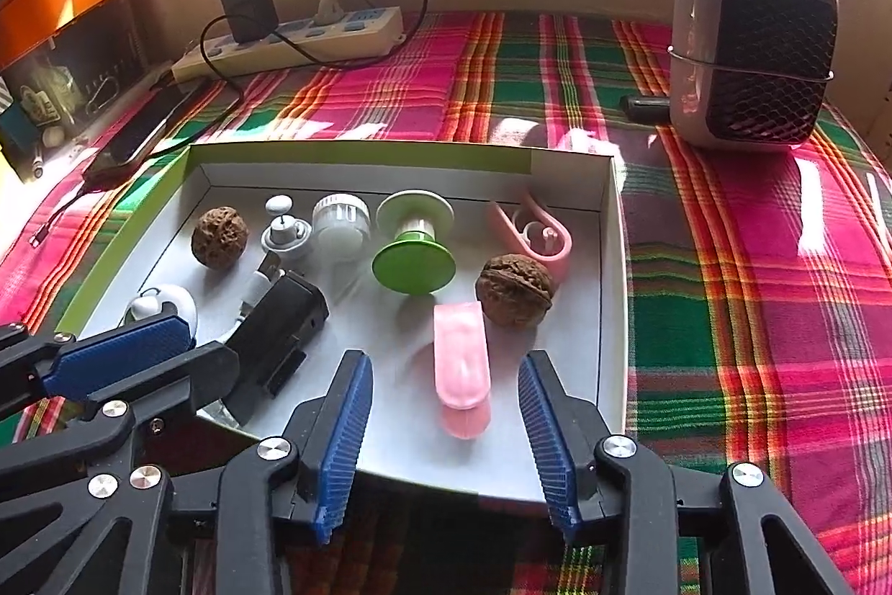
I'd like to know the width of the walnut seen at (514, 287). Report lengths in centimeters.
My estimate is 2.9 centimeters.
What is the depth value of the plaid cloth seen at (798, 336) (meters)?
Estimated at 0.151 meters.
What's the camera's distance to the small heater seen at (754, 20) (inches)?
It's about 6.6 inches away.
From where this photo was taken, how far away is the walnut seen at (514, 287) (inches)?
That's 6.2 inches.
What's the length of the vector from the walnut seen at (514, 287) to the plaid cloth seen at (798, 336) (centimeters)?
Straight line: 13.9 centimeters.
